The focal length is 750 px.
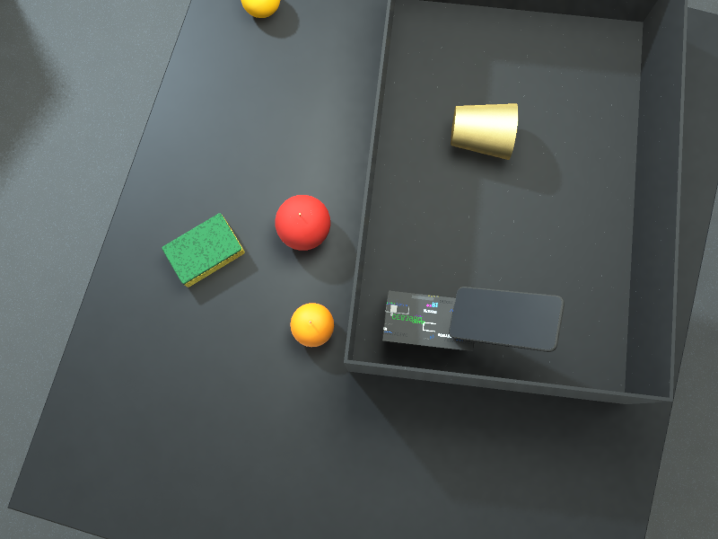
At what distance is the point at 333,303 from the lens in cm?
111.0

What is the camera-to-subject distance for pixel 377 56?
118.5cm

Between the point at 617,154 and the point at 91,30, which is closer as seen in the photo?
the point at 617,154

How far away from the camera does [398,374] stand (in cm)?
101.5

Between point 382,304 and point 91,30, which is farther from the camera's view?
point 91,30

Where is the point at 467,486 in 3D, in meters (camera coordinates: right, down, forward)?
(0.152, 0.304, 1.055)

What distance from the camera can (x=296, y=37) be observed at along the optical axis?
1194 mm

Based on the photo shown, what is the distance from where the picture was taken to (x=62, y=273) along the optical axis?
2099mm

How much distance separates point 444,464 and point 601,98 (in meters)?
0.604

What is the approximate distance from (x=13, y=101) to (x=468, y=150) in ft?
5.291

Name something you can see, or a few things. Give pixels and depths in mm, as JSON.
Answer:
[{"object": "phone", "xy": [507, 318], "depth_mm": 972}, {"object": "box", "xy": [421, 321], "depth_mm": 1020}, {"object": "cup", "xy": [485, 128], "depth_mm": 1077}, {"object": "sponge", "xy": [203, 250], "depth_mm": 1097}]

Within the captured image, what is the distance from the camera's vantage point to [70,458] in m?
1.073

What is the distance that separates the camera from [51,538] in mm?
1962

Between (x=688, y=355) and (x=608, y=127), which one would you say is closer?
(x=608, y=127)

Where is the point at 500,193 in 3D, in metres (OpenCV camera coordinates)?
(0.213, -0.114, 1.134)

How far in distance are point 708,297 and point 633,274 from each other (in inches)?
43.63

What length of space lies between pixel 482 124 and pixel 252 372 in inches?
19.18

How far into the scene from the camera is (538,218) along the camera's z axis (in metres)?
1.126
